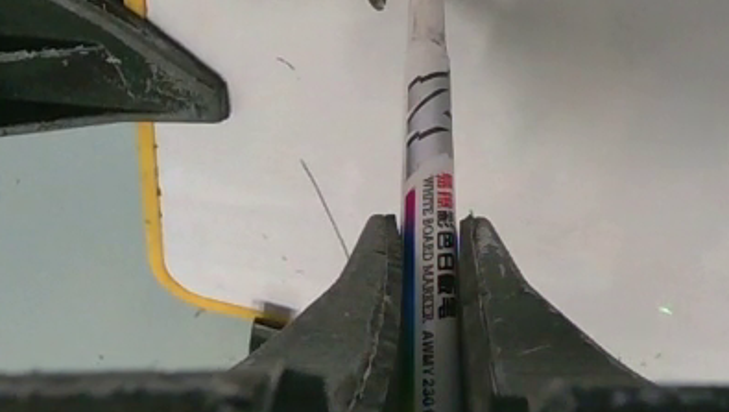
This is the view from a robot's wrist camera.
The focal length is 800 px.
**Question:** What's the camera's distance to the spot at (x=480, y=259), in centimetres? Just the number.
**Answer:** 11.3

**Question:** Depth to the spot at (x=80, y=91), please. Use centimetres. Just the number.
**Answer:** 22.3

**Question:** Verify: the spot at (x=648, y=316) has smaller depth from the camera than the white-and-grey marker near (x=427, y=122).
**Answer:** no

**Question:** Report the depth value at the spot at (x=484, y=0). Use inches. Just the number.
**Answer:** 7.2

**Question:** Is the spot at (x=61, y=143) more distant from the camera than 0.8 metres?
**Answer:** no

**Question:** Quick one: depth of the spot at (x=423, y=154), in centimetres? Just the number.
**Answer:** 13.8

